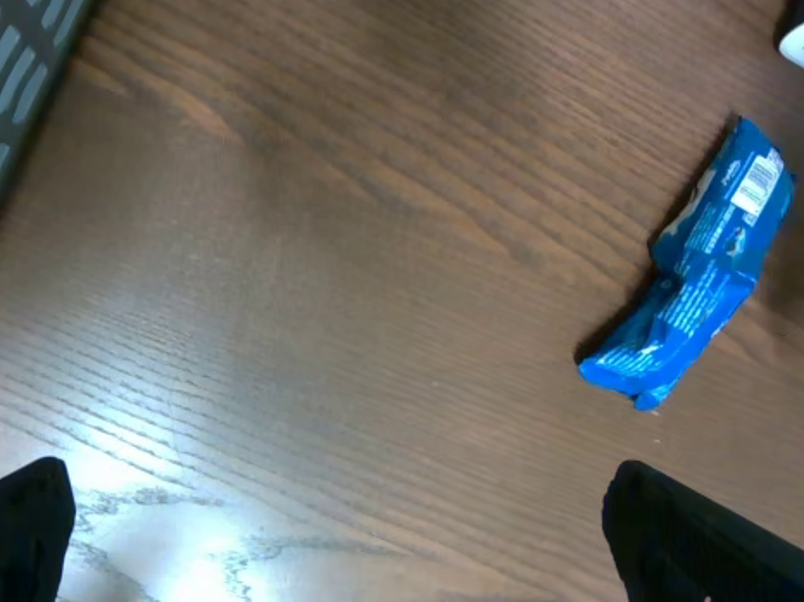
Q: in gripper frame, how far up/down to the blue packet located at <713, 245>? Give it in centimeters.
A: Down by 3.7 cm.
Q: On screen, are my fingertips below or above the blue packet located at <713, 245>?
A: Below.
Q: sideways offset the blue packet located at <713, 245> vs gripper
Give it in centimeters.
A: Right by 20.4 cm.
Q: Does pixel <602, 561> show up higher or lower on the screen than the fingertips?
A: Lower.
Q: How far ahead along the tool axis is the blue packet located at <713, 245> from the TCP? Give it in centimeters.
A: 20.9 cm.
